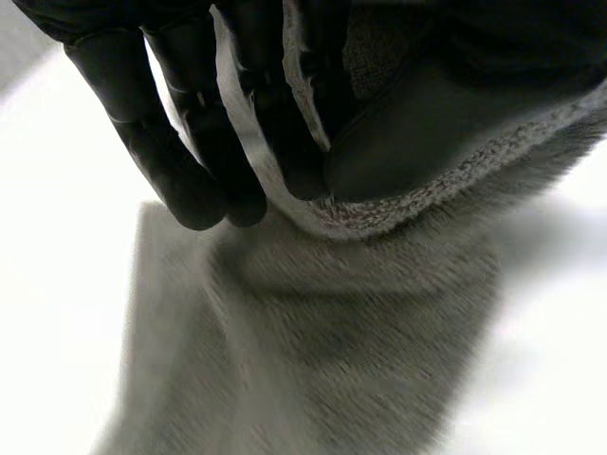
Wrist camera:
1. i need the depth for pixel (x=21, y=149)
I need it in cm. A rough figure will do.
about 47 cm
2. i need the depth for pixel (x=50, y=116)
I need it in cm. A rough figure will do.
about 52 cm
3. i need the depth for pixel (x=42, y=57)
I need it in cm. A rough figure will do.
about 73 cm
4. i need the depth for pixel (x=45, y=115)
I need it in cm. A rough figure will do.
about 53 cm
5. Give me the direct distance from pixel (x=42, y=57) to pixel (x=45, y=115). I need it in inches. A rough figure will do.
about 12 in
